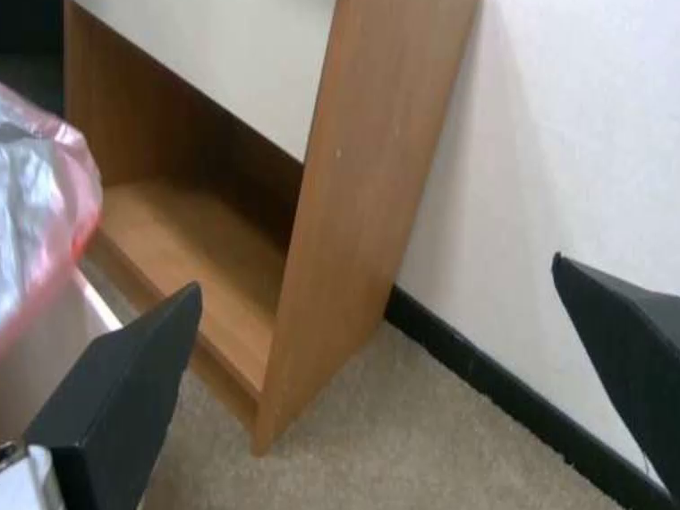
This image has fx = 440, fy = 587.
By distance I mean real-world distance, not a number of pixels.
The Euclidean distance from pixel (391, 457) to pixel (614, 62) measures 45.1 cm.
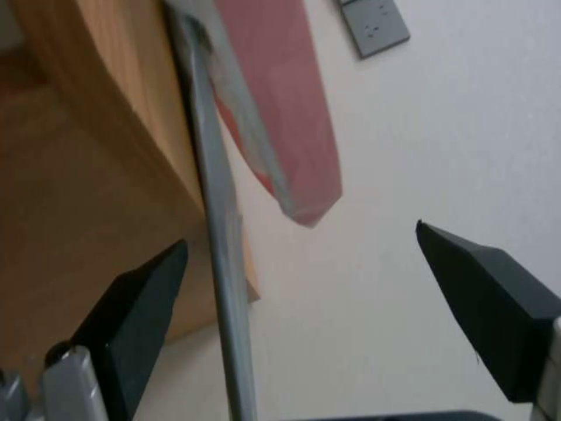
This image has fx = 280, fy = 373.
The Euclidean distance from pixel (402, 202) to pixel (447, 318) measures 12.1 cm.
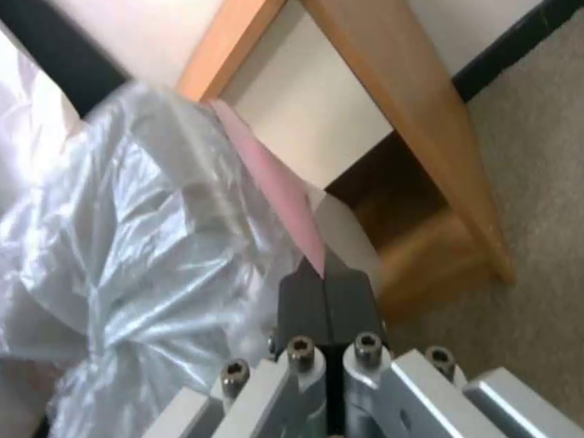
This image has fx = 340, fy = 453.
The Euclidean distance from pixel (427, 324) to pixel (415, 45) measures 32.6 cm.
